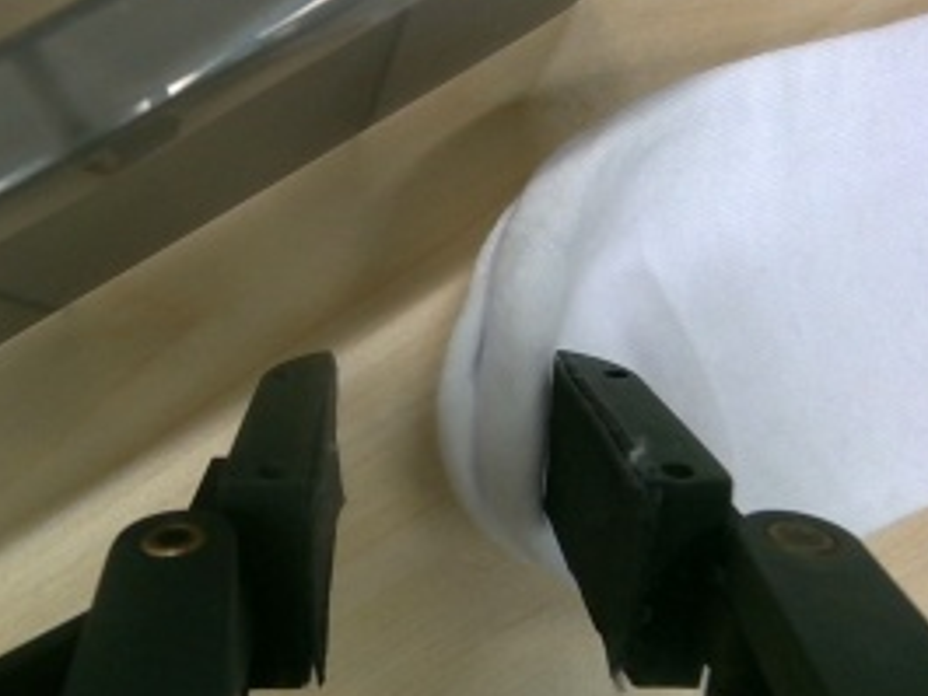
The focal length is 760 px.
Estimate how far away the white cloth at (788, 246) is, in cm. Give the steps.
Physical size ≈ 8.2 cm
Endpoints: (738, 63), (865, 529)
Size in pixels = √((865 − 738)² + (529 − 63)²) = 483 px
Depth = focal length × physical size / size in pixels = 760 × 8.2 / 483 = 12.9 cm
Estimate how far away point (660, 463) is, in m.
0.075
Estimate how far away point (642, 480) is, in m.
0.074
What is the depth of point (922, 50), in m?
0.136
